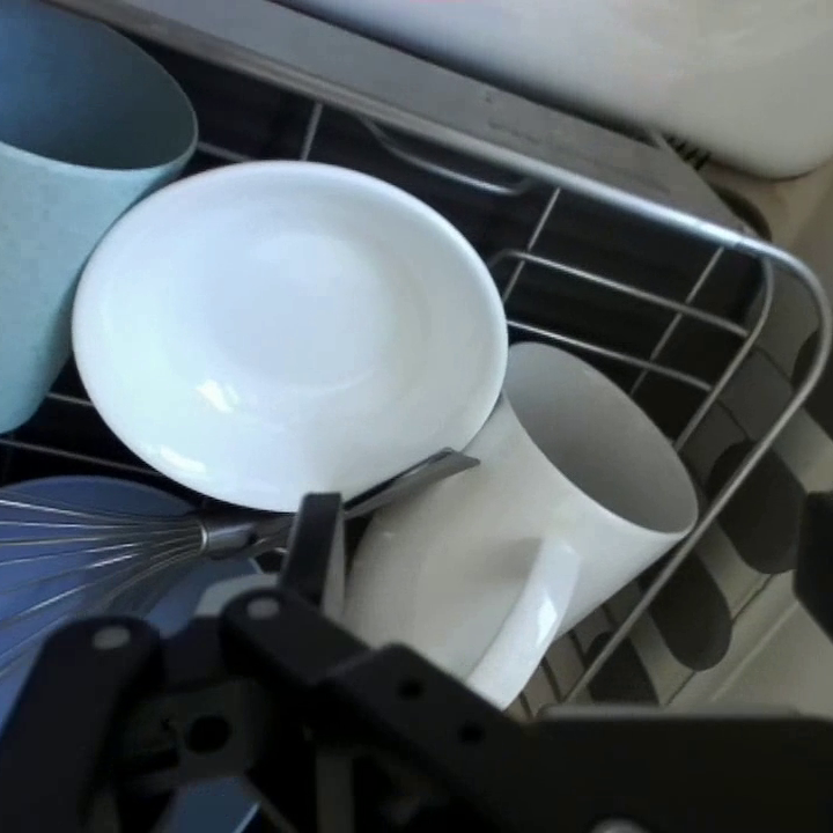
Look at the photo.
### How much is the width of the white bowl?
I'd say 13.2 cm.

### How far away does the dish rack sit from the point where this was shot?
34.0 cm or so.

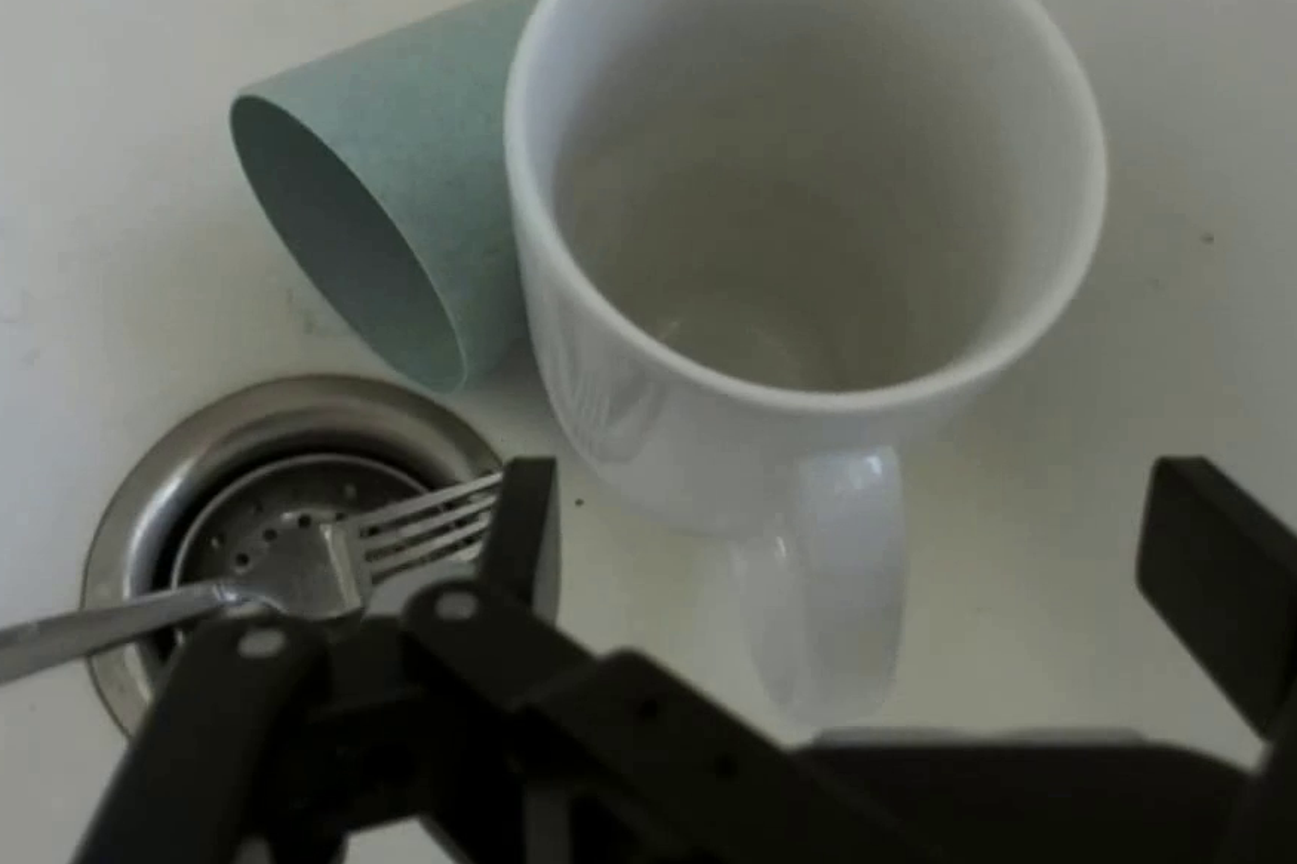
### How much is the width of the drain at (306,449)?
I'd say 3.9 cm.

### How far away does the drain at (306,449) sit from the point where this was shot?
28.9 cm or so.

